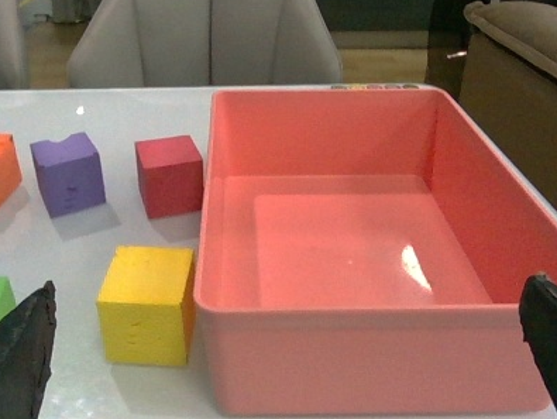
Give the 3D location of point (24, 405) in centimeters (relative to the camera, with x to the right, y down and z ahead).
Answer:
(-3.9, 3.1, 8.6)

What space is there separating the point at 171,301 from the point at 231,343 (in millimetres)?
65

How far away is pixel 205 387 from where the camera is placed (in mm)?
402

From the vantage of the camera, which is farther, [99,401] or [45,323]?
[99,401]

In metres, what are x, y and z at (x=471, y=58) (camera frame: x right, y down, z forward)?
(0.606, -0.478, 1.806)

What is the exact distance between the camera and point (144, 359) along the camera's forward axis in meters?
0.407

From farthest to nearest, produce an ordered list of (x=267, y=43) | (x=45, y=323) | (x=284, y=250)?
(x=267, y=43), (x=284, y=250), (x=45, y=323)

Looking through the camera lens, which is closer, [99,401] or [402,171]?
[99,401]

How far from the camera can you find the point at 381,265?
52.1 cm

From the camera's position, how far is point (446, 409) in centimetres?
38.9

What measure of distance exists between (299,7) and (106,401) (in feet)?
2.613

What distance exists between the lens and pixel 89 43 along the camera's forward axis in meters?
0.937

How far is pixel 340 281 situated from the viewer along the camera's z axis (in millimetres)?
501

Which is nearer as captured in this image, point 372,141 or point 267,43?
point 372,141

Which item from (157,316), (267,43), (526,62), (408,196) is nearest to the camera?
(157,316)

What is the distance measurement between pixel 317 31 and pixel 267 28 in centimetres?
9.9

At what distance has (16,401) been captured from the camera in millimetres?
82

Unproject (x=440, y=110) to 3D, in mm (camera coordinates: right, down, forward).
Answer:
(169, -104, 602)

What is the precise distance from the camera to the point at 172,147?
0.563m

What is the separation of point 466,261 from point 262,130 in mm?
240

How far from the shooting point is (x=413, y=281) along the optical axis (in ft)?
1.658

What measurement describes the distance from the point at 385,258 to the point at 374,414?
17.1 cm

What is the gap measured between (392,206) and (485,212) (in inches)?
4.55
